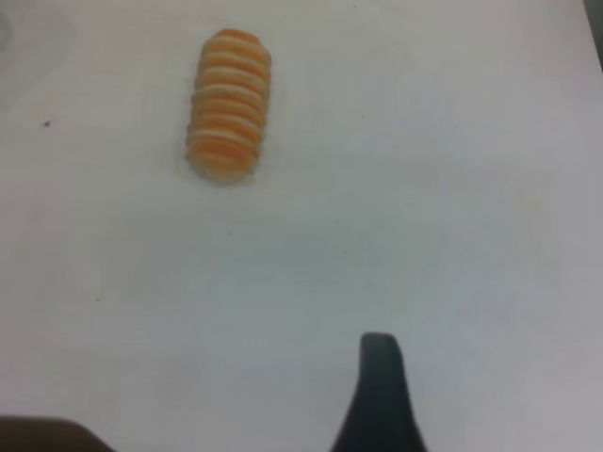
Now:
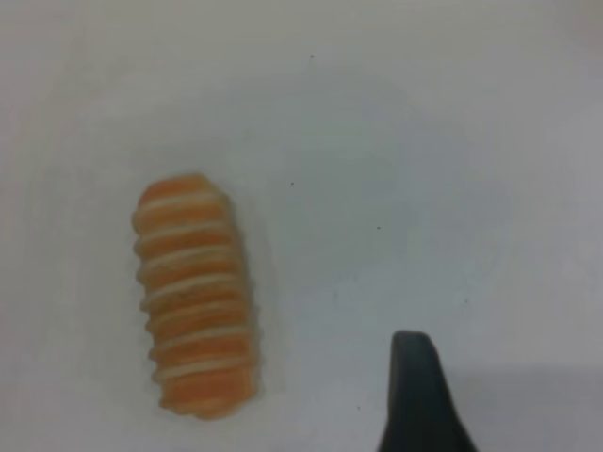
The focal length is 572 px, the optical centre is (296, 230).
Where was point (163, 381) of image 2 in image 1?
[196, 137]
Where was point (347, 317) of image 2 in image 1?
[323, 160]
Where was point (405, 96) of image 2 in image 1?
[409, 48]
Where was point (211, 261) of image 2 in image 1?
[252, 83]
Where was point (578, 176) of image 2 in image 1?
[499, 130]
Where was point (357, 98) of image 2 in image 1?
[377, 38]
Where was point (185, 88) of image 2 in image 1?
out of view
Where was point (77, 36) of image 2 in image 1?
out of view
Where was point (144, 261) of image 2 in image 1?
[206, 68]
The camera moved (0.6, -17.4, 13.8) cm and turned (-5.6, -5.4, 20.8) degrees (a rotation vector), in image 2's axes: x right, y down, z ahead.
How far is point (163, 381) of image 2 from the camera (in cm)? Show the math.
Match in image 1: (196, 137)
Lens distortion: small
Without the rotation = (196, 137) rotated by (5.6, 5.4, -20.8) degrees = (212, 114)
Disparity in y = 114 - 381 = -267 px
Pixels from centre = 114 - 230 = -116 px
Depth = (focal length × move down - pixels from centre × move ahead) / disparity = (572 × (-17.4) - (-116) × 13.8) / (-267) = (-9952.8 - (-1600.8)) / (-267) = -8352 / (-267) = 31.3 cm
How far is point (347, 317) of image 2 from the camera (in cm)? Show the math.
Match in image 1: (323, 160)
Lens distortion: small
Without the rotation = (323, 160) rotated by (5.6, 5.4, -20.8) degrees = (340, 88)
Disparity in y = 88 - 317 = -229 px
Pixels from centre = 88 - 230 = -142 px
Depth = (focal length × move down - pixels from centre × move ahead) / disparity = (572 × (-17.4) - (-142) × 13.8) / (-229) = (-9952.8 - (-1959.6)) / (-229) = -7993.2 / (-229) = 34.9 cm
